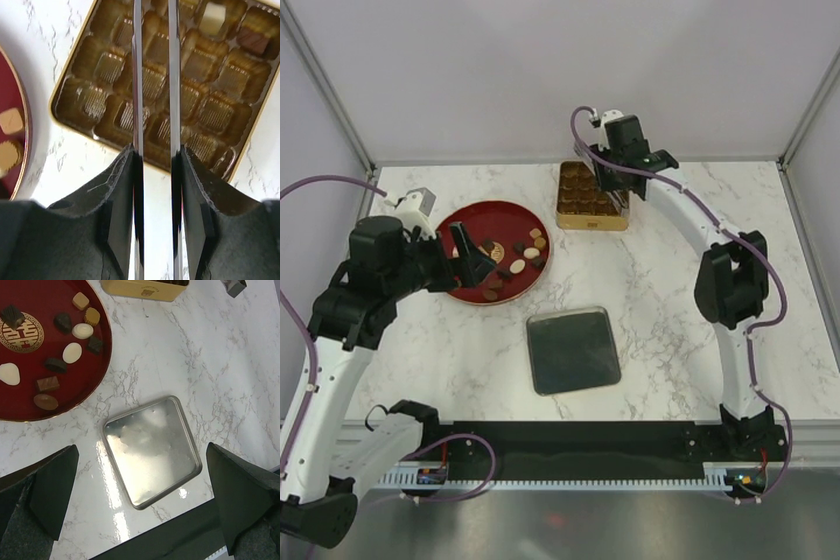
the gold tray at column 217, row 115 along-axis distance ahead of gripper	10.7 centimetres
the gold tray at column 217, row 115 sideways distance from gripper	6.4 centimetres right
